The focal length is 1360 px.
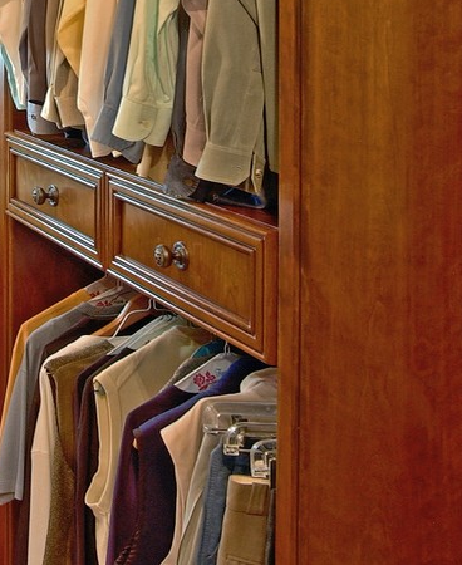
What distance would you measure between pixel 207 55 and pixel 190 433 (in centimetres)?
59

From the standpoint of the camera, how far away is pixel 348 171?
1840 mm

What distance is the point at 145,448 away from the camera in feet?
7.33

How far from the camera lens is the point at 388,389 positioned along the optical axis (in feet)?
6.24

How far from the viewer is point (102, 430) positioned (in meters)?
2.53

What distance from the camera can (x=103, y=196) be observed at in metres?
2.56

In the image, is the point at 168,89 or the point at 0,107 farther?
the point at 0,107

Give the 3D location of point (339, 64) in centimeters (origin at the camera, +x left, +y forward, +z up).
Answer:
(-15, 182, 29)

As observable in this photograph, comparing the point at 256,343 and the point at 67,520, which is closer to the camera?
the point at 256,343

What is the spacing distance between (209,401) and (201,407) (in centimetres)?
2

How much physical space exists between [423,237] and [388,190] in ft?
0.28

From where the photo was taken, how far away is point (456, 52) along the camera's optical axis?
6.14ft

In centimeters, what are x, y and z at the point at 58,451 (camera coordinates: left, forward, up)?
(34, 270, -33)

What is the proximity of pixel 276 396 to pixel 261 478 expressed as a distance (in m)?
0.14

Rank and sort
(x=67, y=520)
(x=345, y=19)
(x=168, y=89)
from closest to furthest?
(x=345, y=19)
(x=168, y=89)
(x=67, y=520)

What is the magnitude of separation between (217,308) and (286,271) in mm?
266

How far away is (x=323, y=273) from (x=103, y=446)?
84 centimetres

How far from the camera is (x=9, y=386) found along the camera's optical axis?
3120 mm

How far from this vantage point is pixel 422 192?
6.17 feet

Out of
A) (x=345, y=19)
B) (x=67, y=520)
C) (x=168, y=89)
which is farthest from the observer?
(x=67, y=520)

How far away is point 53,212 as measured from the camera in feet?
9.50

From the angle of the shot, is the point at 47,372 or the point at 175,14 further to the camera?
the point at 47,372

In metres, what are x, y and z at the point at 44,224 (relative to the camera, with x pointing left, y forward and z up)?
(0.41, 2.95, 0.13)
